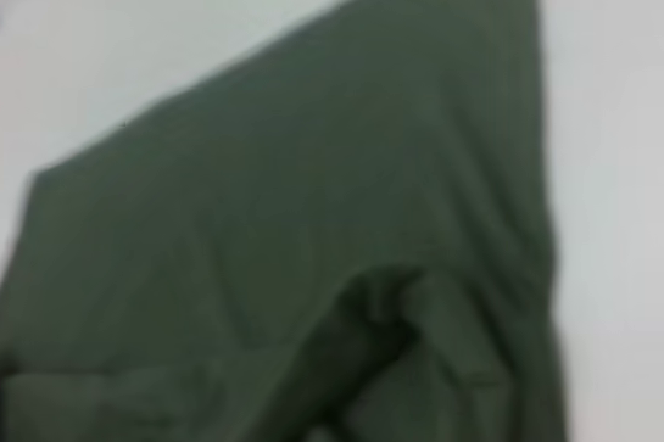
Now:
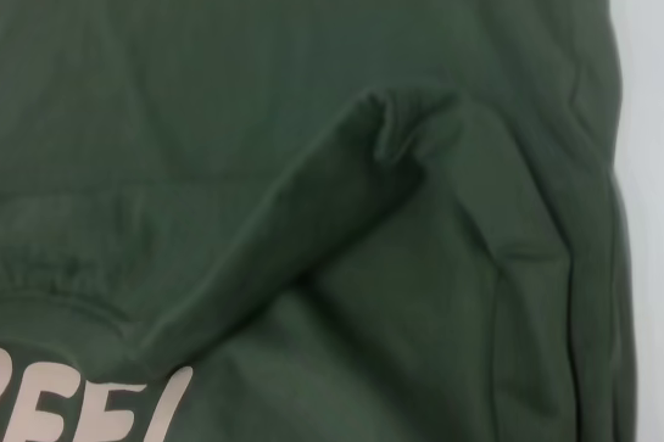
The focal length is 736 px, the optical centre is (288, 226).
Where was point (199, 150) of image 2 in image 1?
[256, 322]
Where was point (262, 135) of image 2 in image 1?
[301, 307]
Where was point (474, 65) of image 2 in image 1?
[447, 244]
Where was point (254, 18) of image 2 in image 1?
[294, 220]
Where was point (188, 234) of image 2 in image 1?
[247, 388]
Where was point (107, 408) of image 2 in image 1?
out of view
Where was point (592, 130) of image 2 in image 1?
[531, 287]
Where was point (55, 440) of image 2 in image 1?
out of view
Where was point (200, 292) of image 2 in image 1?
[246, 426]
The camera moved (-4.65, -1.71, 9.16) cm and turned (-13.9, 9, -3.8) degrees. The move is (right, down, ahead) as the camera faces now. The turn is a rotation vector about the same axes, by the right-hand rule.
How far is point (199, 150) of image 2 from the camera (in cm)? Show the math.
In image 1: (256, 322)
Lens distortion: small
Corrected for the turn = (256, 322) rotated by (13.9, -9, 3.8) degrees = (138, 136)
Shift in x = 138 - 199 = -61 px
Pixels from centre = 138 - 288 = -150 px
Depth = (focal length × move right - pixels from centre × move ahead) / shift = (736 × (-4.65) - (-150) × 9.16) / (-61) = (-3422.4 - (-1374)) / (-61) = -2048.4 / (-61) = 33.6 cm
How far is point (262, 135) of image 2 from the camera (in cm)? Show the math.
In image 1: (301, 307)
Lens distortion: small
Corrected for the turn = (301, 307) rotated by (13.9, -9, 3.8) degrees = (185, 124)
Shift in x = 185 - 262 = -77 px
Pixels from centre = 185 - 288 = -103 px
Depth = (focal length × move right - pixels from centre × move ahead) / shift = (736 × (-4.65) - (-103) × 9.16) / (-77) = (-3422.4 - (-943.48)) / (-77) = -2478.92 / (-77) = 32.2 cm
